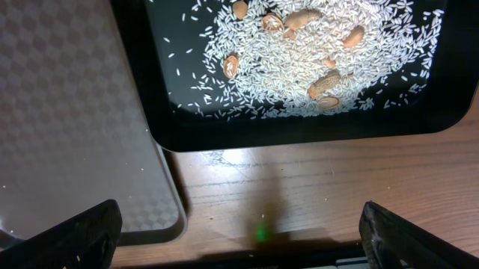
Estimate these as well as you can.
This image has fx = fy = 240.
Operator: Please say if the black tray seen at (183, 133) is on the left or right of the tool.
Robot: Left
Operator: How far ahead of the fingertips, along the gripper's axis, is the black tray?
Robot: 156 mm
